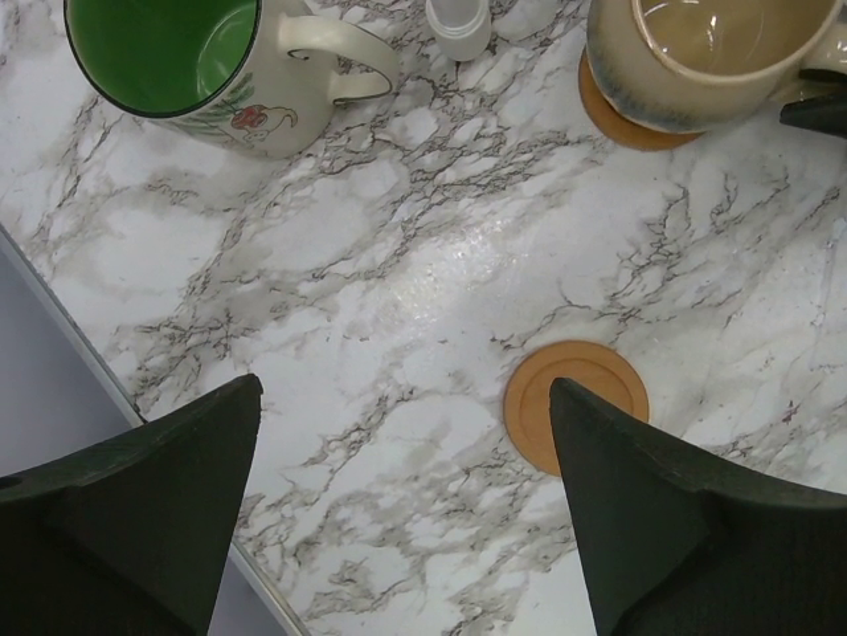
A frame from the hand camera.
Measured from the fingertips, the mug at <236, 73> is 0.18 m away.
